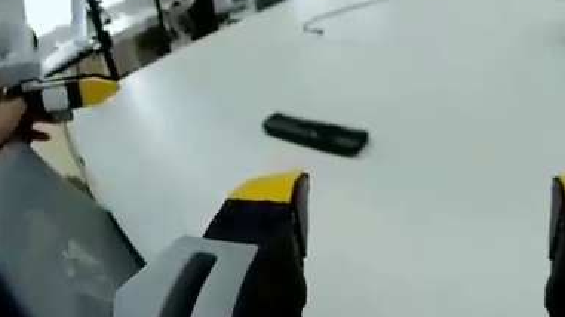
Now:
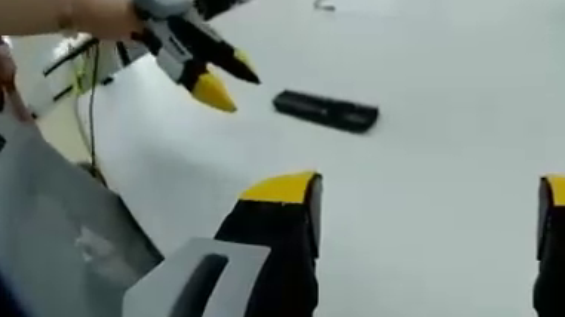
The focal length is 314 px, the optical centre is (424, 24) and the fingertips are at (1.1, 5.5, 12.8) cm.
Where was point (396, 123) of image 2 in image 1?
[386, 146]
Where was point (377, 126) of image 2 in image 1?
[367, 150]
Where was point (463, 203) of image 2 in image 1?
[454, 222]
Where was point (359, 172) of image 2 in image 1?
[350, 193]
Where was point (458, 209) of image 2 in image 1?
[450, 228]
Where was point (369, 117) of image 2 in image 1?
[360, 141]
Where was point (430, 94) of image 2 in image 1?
[419, 117]
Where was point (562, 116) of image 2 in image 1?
[549, 137]
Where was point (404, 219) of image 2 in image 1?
[396, 238]
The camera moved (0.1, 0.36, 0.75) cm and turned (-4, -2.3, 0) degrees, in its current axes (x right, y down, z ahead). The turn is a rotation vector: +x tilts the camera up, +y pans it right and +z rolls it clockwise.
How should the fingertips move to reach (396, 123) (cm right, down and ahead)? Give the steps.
In image 1: (386, 146)
Lens distortion: small
Corrected for the turn = (386, 146) rotated by (4, 2.3, 0) degrees = (399, 121)
Disparity in x = 399 − 396 = 3 px, too small to triangulate
Estimated depth ≈ 32.8 cm
Right of the camera ≈ -3.1 cm
Down from the camera ≈ 10.8 cm
From the fingertips = (right, down, depth) − fingertips = (-3.1, 10.8, 32.8) − (1.1, 5.5, 12.8) = (-4.2, 5.3, 20.0) cm
Is that point where the fingertips would close? no
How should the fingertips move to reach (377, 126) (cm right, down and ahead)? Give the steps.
In image 1: (367, 150)
Lens distortion: small
Corrected for the turn = (367, 150) rotated by (4, 2.3, 0) degrees = (381, 124)
Disparity in x = 381 − 377 = 4 px, too small to triangulate
Estimated depth ≈ 32.6 cm
Right of the camera ≈ -5.2 cm
Down from the camera ≈ 11.1 cm
From the fingertips = (right, down, depth) − fingertips = (-5.2, 11.1, 32.6) − (1.1, 5.5, 12.8) = (-6.3, 5.6, 19.8) cm
Is that point where the fingertips would close? no
